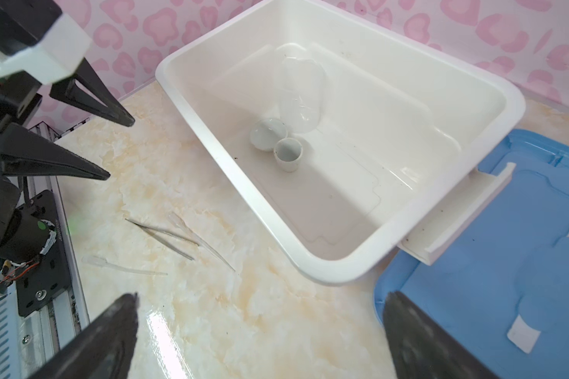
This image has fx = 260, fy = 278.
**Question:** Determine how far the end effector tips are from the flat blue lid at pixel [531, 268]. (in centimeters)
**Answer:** ~36.2 centimeters.

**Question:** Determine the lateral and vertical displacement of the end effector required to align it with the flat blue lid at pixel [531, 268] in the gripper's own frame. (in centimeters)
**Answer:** 30.3 centimeters to the right; 14.1 centimeters down.

